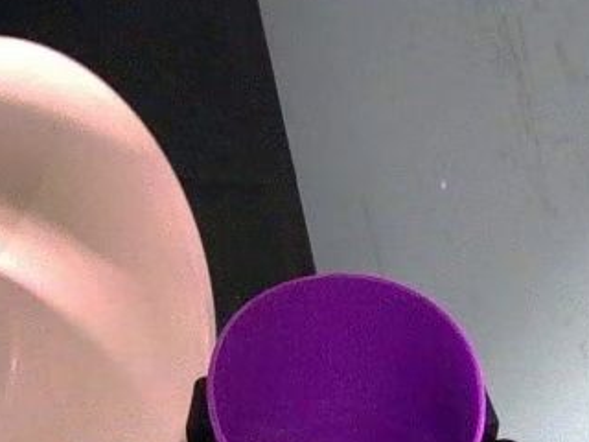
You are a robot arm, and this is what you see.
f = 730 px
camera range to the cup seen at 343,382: 0.17 m
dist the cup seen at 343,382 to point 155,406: 0.08 m
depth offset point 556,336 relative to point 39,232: 0.49 m
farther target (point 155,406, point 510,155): Point 510,155
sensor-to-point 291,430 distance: 0.18 m
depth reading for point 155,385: 0.23 m
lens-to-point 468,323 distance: 0.77 m
